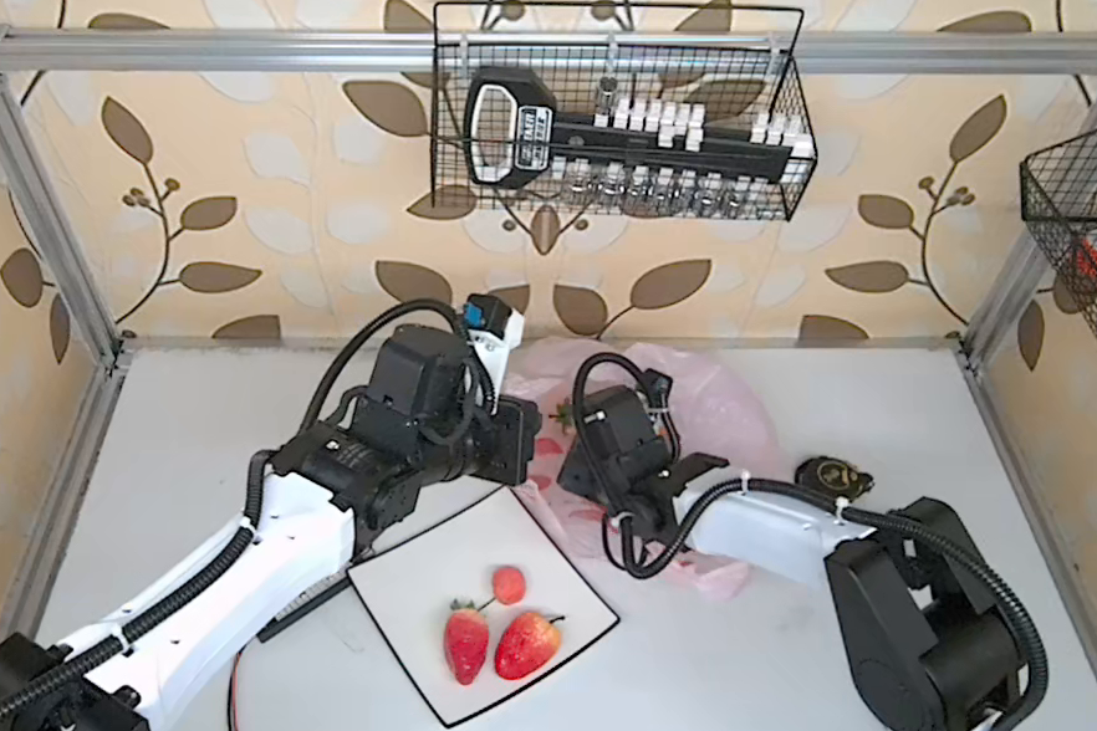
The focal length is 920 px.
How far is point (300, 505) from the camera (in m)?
0.56
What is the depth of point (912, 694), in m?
0.54
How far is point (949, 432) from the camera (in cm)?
114.3
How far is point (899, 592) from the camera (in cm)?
55.7
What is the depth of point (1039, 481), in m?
1.15
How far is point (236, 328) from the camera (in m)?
1.26
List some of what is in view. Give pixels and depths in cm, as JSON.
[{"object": "black socket set tool", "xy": [515, 127], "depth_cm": 85.6}]
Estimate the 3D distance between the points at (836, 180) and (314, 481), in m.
0.79
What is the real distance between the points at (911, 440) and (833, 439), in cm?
9.7
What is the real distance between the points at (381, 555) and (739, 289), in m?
0.58
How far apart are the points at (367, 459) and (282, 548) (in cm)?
9.1
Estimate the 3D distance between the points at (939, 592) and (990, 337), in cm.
76.2
